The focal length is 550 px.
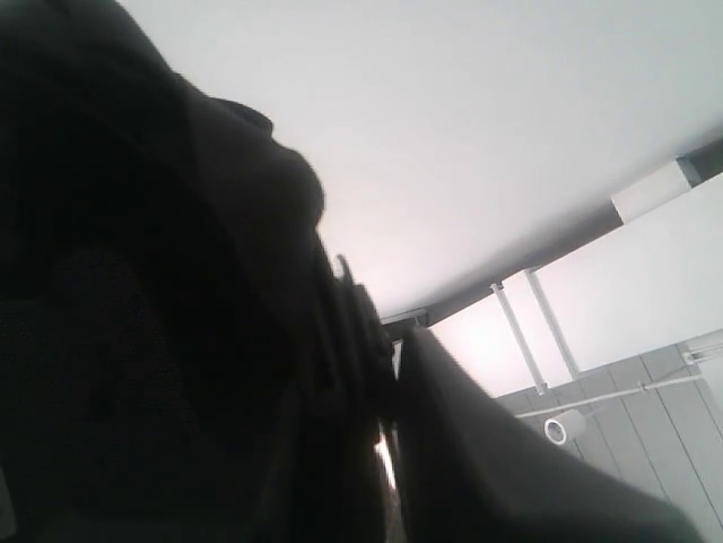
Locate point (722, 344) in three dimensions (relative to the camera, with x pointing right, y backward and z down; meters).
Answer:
(1.797, -2.785, 0.484)

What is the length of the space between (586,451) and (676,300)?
2.841 meters

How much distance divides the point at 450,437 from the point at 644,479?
5275mm

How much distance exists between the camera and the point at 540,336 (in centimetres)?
351.3

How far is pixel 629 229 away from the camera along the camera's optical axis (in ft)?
9.509

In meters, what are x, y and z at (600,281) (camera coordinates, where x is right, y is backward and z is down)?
(1.340, -3.119, 0.191)

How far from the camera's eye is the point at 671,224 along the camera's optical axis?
8.801 feet

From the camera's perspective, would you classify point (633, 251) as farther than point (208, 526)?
Yes

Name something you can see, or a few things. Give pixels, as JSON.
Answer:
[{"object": "helmet shell", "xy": [136, 338]}]

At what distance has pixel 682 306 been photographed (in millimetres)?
2704

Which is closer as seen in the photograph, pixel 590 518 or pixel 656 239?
pixel 590 518

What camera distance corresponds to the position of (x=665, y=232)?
2714mm

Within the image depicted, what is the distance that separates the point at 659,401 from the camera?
14.045 feet

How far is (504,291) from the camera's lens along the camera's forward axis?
365.8cm

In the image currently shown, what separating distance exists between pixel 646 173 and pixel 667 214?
225 millimetres

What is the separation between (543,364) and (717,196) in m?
1.508

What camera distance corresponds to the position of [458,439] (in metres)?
0.074

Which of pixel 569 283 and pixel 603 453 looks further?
pixel 603 453
